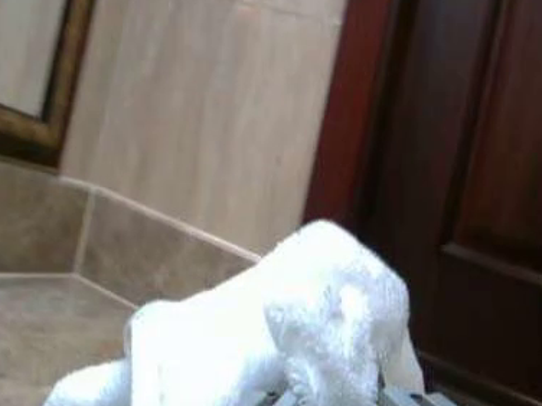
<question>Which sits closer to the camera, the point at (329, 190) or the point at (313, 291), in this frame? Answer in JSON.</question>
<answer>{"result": "point at (313, 291)"}</answer>
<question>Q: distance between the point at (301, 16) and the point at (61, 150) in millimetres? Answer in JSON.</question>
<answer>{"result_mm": 392}</answer>
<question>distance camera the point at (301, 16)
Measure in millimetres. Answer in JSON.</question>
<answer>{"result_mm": 718}</answer>
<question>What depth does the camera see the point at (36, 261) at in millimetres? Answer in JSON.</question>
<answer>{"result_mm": 723}</answer>
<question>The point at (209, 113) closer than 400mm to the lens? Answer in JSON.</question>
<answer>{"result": false}</answer>
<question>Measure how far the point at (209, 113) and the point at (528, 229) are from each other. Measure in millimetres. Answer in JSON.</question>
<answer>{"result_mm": 504}</answer>
